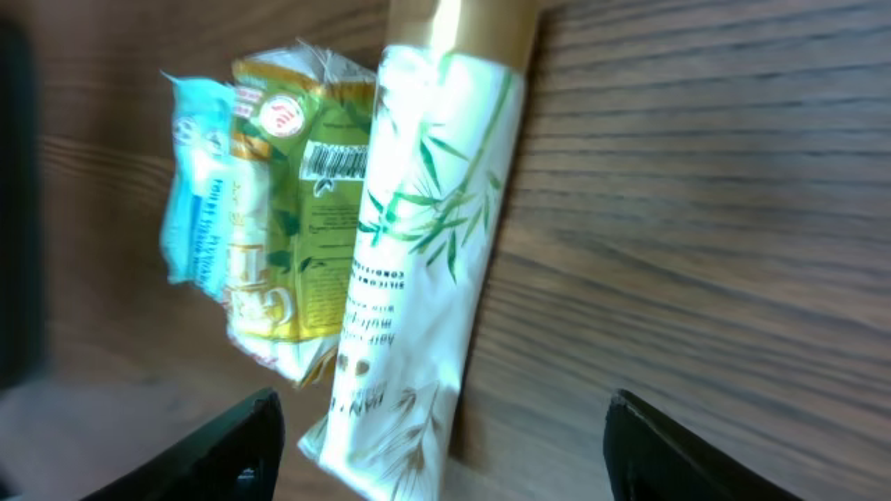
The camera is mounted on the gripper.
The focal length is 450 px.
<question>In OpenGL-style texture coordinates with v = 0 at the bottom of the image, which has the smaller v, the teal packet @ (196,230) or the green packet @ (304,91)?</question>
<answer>The teal packet.</answer>
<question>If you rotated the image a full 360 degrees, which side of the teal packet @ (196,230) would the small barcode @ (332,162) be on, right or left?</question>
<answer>Right.</answer>
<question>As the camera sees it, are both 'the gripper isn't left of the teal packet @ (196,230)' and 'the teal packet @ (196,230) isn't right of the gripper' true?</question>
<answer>Yes.</answer>
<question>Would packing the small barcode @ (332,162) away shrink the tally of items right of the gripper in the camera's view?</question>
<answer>No.</answer>
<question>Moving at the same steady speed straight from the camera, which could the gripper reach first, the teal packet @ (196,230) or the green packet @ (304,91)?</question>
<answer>The green packet.</answer>
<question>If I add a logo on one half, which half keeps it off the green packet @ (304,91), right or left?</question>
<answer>Right.</answer>
